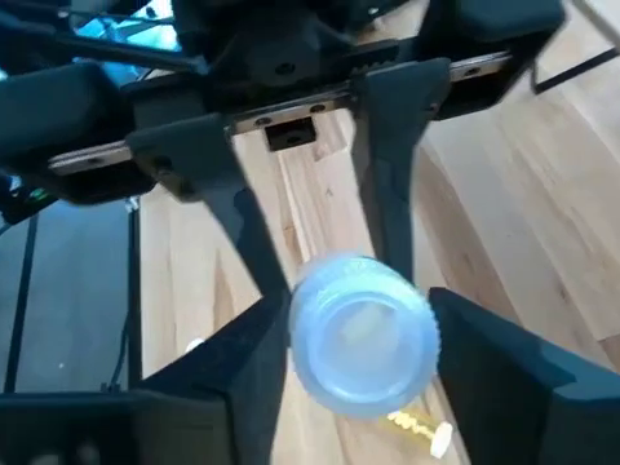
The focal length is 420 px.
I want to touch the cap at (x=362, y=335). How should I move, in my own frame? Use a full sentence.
Relative to the jaws and in their own frame, the cap at (x=362, y=335) is 0.2 centimetres left, 0.2 centimetres down and 1.2 centimetres back.
